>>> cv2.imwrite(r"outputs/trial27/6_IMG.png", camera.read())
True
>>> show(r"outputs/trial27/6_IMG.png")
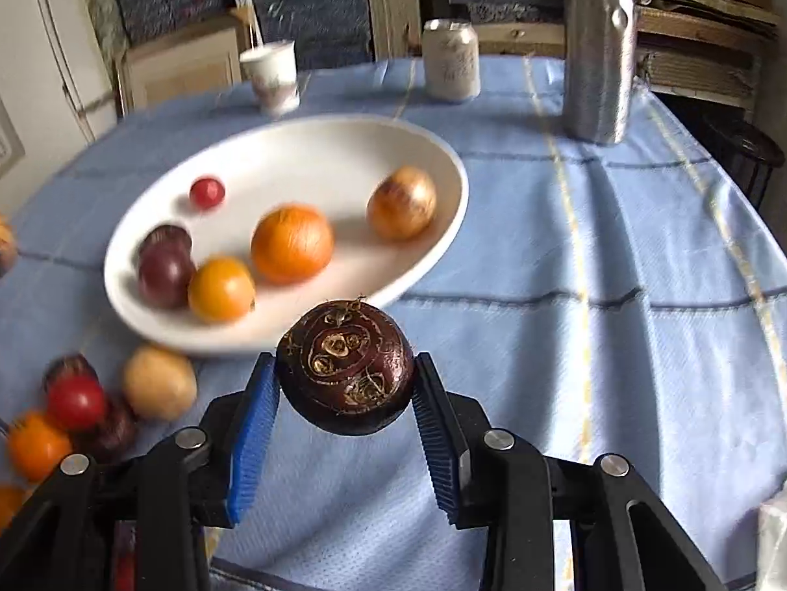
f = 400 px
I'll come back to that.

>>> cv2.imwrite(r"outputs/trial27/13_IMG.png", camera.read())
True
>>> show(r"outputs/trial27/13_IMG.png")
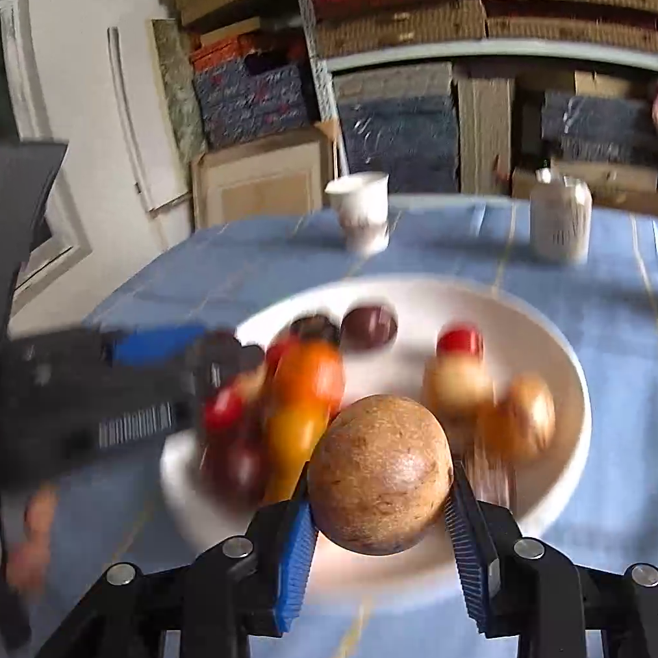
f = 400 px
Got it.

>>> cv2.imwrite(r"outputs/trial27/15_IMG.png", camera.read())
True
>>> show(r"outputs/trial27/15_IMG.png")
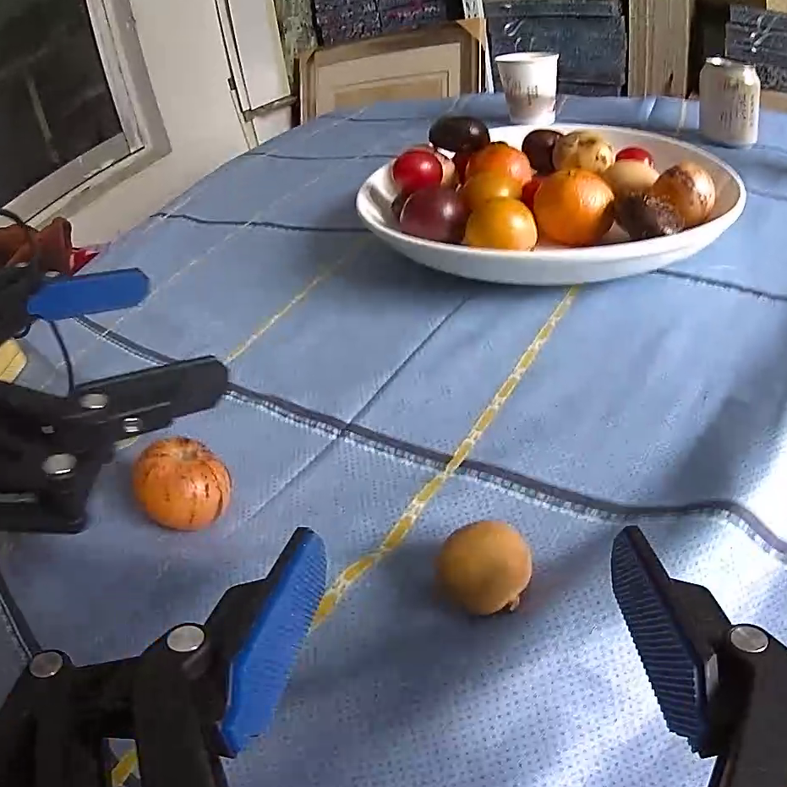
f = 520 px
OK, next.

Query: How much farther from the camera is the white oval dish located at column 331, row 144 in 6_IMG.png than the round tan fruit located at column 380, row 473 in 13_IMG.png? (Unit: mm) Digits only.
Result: 245
